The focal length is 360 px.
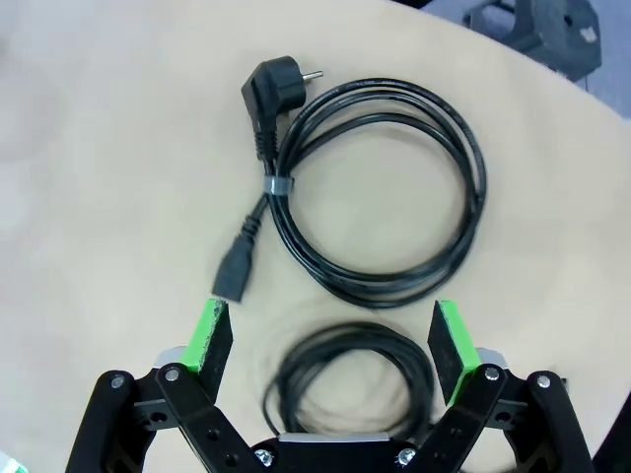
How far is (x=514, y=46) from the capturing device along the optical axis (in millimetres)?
774

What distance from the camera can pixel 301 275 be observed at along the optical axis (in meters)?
0.262

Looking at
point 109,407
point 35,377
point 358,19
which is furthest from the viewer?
point 35,377

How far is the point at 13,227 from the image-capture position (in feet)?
0.814

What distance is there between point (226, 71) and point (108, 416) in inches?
9.30

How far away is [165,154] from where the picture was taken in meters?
0.244

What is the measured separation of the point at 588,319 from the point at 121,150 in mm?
451

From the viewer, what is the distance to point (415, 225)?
0.258 m

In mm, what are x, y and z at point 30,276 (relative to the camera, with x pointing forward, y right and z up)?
(256, -270, -30)

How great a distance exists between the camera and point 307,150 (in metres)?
0.241

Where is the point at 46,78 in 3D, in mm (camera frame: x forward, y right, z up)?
(227, -242, 149)

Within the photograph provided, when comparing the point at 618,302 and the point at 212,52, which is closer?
the point at 212,52

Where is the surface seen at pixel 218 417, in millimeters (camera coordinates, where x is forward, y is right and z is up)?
(79, -24, -43)

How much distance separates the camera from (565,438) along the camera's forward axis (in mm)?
65

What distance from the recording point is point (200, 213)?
0.252 meters

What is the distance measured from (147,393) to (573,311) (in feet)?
1.150

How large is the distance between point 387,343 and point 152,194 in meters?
0.212

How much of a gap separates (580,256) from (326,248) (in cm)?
23.7

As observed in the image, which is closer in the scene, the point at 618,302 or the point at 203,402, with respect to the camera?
the point at 203,402

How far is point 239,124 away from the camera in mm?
243

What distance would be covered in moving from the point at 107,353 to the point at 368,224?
25.1cm

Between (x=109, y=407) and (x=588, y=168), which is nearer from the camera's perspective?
(x=109, y=407)

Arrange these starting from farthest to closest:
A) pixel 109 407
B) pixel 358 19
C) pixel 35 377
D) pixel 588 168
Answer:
pixel 35 377
pixel 588 168
pixel 358 19
pixel 109 407
